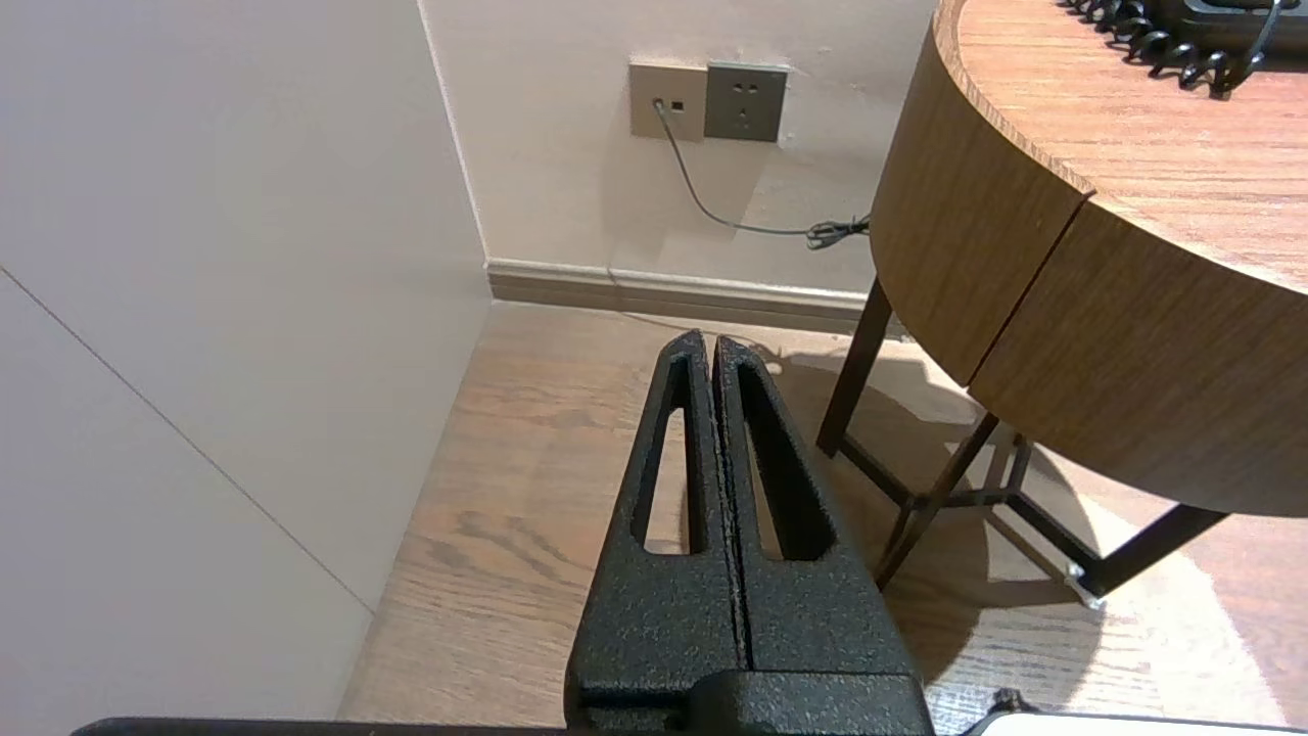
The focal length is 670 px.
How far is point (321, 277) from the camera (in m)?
0.59
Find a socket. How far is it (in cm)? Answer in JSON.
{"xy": [747, 88], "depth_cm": 71.8}
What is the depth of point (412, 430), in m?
0.79
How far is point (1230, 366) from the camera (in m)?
0.30
